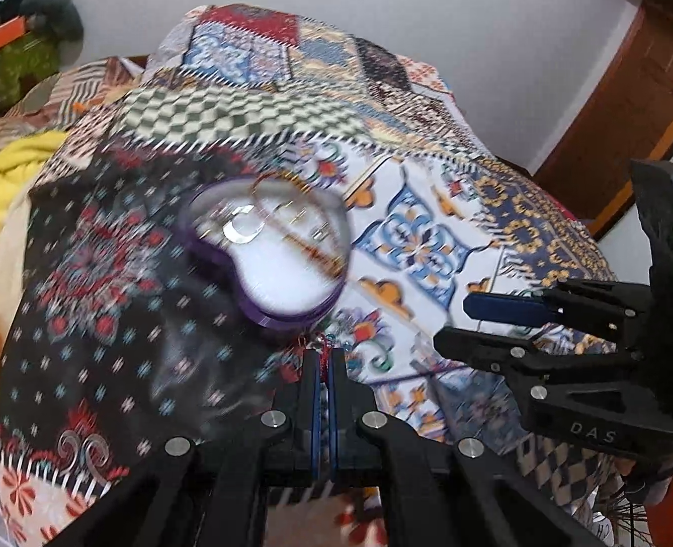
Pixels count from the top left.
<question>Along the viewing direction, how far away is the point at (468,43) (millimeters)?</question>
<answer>~1199 mm.</answer>
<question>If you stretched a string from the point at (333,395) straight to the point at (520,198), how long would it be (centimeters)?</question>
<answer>~32.0 cm.</answer>
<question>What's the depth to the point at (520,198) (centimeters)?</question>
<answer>~29.9 cm.</answer>
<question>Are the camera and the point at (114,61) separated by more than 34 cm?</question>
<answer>Yes.</answer>
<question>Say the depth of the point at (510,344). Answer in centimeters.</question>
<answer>~12.8 cm.</answer>
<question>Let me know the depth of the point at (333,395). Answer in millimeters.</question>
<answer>~92 mm.</answer>
